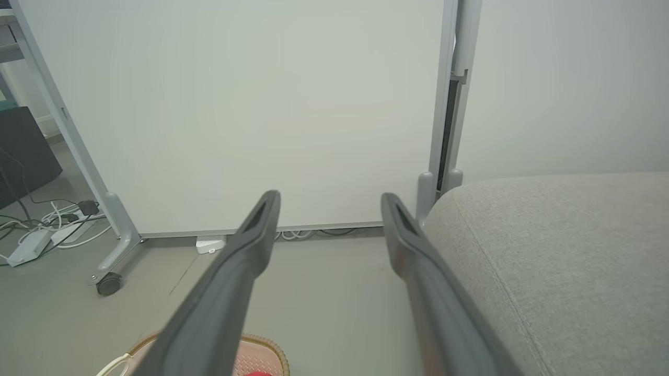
> How far off is the basket at (261, 352) from the point at (87, 142) in mm?
743 mm
> Range to the point at (220, 75) in mm?
598 mm
> What's the range from the camera to the point at (243, 189) in mm?
752 mm
> Camera distance of the basket at (261, 352) in mm?
427 mm
> Would you say the point at (87, 142) sits under 400 mm away from the camera? (yes/no)
no
> Which of these two is further from the camera: the point at (553, 97), the point at (535, 300)?
the point at (553, 97)
> How far is it from the point at (507, 142) over to the point at (243, 189) in mm?
743 mm
> From where this photo was taken, how far away is the point at (185, 71) in mm?
595 mm
